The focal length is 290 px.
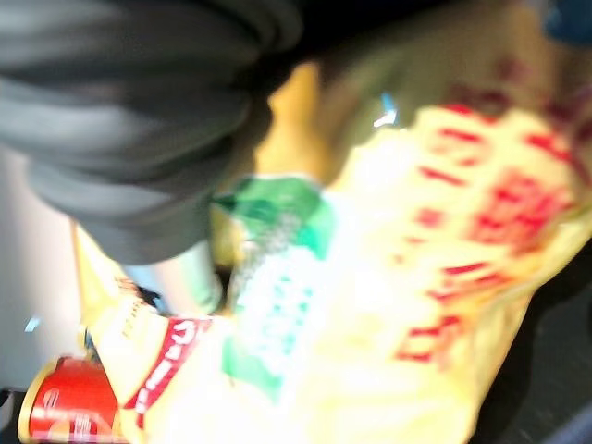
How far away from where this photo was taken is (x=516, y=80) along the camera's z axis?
6.4cm

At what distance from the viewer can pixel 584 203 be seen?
0.233 feet

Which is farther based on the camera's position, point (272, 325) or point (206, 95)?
point (272, 325)

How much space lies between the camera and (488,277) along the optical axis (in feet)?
0.236

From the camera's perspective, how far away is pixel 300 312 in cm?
7.7

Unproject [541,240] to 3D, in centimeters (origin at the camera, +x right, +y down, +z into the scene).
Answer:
(6.5, 0.1, 7.3)

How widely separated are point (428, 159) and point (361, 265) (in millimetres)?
29

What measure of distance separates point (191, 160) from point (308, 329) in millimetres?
50

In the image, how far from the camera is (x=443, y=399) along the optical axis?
72mm

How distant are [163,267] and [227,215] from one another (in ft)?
0.072

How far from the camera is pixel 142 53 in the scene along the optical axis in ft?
0.139

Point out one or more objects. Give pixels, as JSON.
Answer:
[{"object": "red can", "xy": [69, 407]}, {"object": "yellow snack bag", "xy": [406, 278]}]

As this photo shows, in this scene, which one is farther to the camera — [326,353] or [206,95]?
[326,353]

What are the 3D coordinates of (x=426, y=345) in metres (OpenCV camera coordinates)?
(0.036, 0.027, 0.072)

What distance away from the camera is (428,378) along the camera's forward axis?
2.85 inches

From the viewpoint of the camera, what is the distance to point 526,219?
7.0 centimetres

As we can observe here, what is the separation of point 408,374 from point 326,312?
0.081 feet

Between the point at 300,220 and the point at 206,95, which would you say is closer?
the point at 206,95
